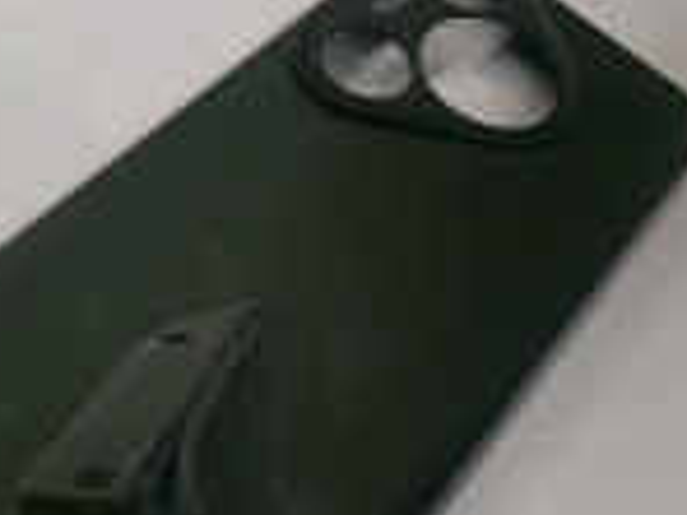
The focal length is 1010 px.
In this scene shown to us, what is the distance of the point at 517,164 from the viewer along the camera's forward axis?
191 millimetres

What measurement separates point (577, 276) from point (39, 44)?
108 mm

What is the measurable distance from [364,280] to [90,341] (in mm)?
45

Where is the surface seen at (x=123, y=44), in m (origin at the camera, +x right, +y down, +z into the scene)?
(-0.041, -0.040, 0.203)

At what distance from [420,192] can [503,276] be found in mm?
22

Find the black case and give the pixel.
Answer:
(271, 299)

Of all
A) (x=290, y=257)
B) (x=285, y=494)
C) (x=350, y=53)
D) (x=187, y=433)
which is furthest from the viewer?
(x=350, y=53)

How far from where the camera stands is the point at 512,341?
17.0cm

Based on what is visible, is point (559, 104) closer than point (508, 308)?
No

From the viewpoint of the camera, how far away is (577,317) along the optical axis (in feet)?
0.616

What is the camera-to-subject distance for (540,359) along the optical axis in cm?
17.2

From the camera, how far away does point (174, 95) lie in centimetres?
19.9

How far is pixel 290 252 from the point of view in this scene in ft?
0.562

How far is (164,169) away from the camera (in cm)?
17.7

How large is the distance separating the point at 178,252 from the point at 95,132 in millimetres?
36

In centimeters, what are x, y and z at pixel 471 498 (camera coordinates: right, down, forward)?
(2.1, 4.0, 16.4)

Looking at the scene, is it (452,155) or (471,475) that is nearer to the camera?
(471,475)

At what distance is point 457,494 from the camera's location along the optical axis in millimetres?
164
